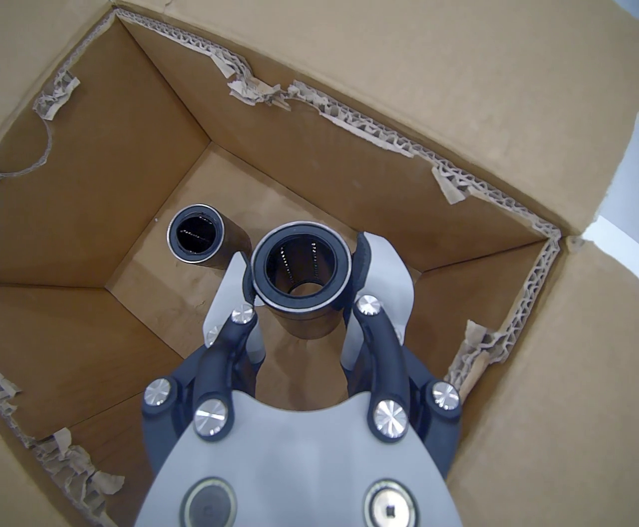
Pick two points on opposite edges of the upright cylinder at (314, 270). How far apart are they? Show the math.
Actual size ≈ 4.7 cm
Edges: (268, 306), (347, 245)
Apparent size = √((347 − 268)² + (306 − 245)²) = 100 px
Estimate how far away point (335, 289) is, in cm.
10.4
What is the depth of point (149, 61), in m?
0.18
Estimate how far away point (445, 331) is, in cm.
12.9
